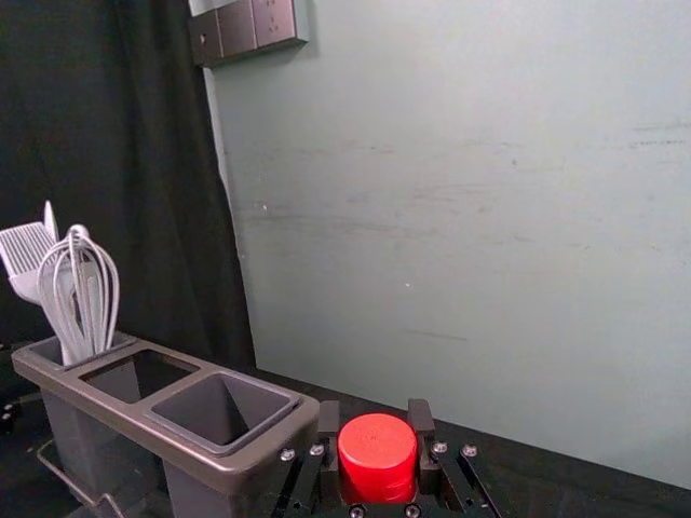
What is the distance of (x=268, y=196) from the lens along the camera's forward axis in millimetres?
880

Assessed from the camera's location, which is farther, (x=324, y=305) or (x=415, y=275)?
(x=324, y=305)

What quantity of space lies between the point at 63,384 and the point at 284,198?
0.644 m

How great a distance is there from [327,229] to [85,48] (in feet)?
1.753

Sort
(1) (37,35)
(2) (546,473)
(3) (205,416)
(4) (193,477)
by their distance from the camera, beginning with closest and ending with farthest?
(4) (193,477) → (3) (205,416) → (2) (546,473) → (1) (37,35)

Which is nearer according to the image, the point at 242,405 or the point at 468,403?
the point at 242,405

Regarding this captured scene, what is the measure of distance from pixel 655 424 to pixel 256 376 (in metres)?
0.572

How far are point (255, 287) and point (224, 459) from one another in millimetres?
808

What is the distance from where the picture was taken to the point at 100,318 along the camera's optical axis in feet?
0.945

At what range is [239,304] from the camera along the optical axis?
3.124 ft

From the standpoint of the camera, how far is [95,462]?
28.2 cm

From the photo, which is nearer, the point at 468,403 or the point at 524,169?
the point at 524,169

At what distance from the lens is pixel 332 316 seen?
87.0 cm

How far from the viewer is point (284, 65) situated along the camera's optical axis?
0.777m

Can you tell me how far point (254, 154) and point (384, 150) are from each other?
0.299 m

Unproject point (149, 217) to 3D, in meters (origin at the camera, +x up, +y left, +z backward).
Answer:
(0.087, 0.397, -0.862)

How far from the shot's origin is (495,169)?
2.073 ft

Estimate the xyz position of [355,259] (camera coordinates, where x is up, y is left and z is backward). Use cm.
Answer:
(0.1, -2.1, -80.6)

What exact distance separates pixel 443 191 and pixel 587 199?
0.674 ft

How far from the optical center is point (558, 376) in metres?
0.661

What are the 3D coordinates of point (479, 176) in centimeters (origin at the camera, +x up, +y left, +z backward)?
(12.7, -20.6, -64.6)

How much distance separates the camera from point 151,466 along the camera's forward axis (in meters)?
0.316

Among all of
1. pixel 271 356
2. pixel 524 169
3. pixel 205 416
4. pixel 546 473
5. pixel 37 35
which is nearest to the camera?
pixel 205 416
